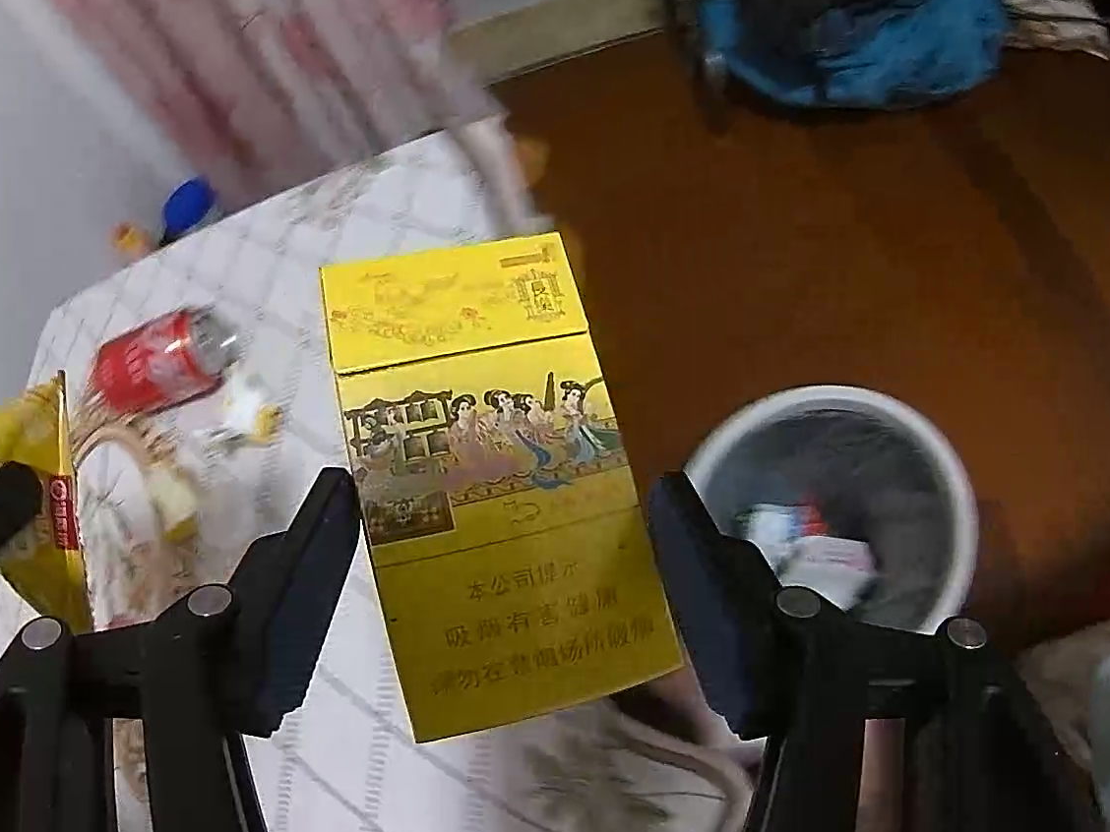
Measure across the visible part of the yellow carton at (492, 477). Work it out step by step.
Real span ≈ 5.2 cm
Opposite edges: (362, 509), (624, 446)
Apparent span = √((624 − 362)² + (509 − 446)²) = 269 px
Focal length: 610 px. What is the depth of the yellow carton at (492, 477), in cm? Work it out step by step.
Depth = focal length × real span ÷ apparent span = 610 × 5.2 ÷ 269 = 11.8 cm
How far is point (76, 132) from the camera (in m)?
1.01
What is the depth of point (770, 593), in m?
0.07
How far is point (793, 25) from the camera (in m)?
0.77
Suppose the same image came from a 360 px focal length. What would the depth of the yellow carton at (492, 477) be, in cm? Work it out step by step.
Depth = focal length × real span ÷ apparent span = 360 × 5.2 ÷ 269 = 7.0 cm
